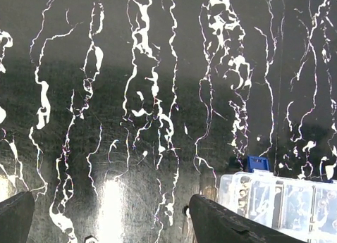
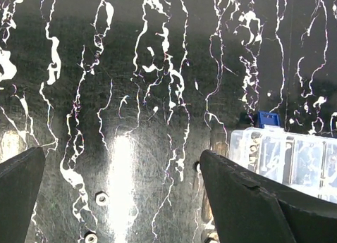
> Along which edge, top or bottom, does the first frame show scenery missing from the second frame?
Top.
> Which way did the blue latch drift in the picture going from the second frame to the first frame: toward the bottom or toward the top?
Toward the bottom.
